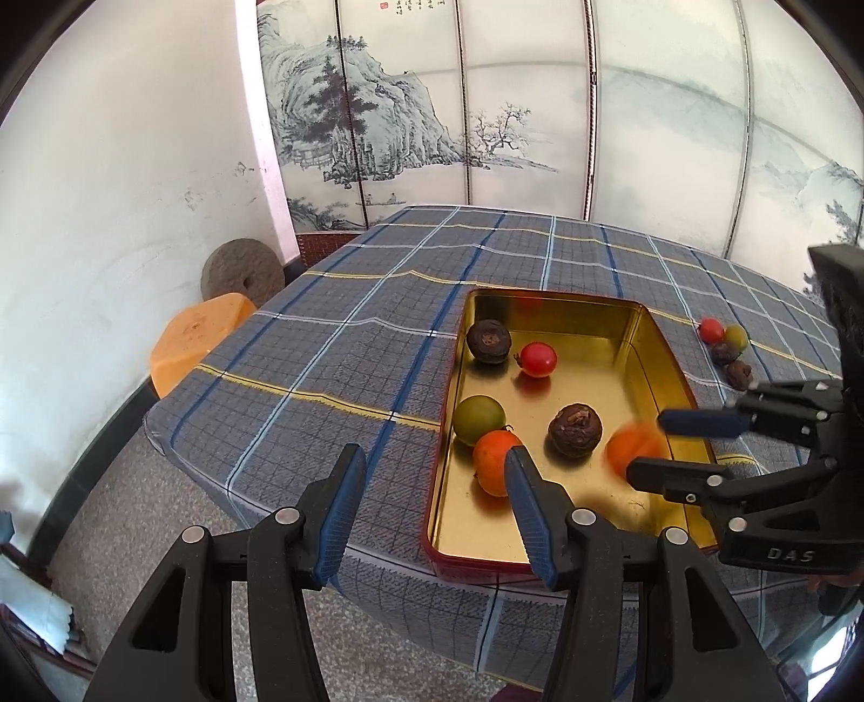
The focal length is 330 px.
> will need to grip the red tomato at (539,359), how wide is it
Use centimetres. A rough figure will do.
3 cm.
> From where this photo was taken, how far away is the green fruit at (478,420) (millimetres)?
211 mm.
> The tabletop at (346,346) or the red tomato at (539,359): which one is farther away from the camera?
The tabletop.
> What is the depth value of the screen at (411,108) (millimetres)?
996 mm.
